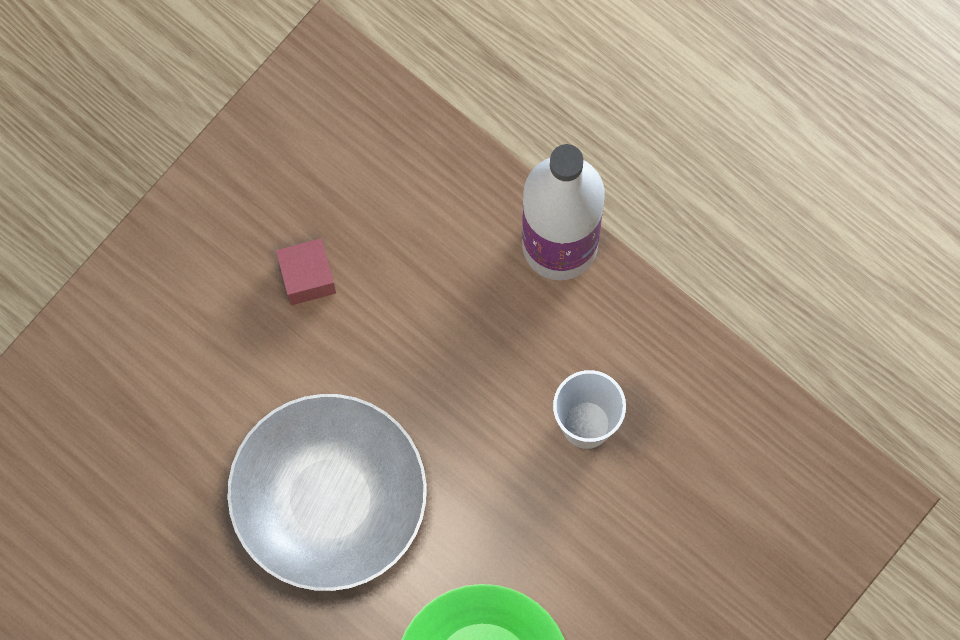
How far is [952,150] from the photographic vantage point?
11.449 ft

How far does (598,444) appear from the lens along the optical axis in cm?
265.1

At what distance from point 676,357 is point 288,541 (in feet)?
1.388

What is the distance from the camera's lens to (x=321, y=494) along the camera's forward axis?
2670 mm

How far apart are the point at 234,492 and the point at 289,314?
0.196 metres

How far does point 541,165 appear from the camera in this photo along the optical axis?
253.8cm

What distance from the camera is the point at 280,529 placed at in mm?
2659

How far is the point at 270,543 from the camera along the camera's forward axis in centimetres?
264.5

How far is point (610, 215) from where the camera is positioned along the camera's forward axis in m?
3.475

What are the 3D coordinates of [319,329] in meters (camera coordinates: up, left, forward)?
(-0.009, 0.159, 2.710)

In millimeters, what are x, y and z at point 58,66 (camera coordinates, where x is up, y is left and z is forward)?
(328, 545, 3525)

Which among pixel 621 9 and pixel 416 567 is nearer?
pixel 416 567

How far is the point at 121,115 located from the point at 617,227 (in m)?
0.654

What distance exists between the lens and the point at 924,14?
3530mm

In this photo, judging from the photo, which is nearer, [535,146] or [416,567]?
[416,567]

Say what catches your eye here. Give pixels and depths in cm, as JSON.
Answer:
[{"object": "cup", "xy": [589, 408], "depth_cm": 268.6}, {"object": "block", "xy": [306, 271], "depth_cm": 267.5}]

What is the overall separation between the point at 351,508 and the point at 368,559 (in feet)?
0.187

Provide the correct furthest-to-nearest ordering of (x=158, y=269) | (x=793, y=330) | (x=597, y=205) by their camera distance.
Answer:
(x=793, y=330)
(x=158, y=269)
(x=597, y=205)
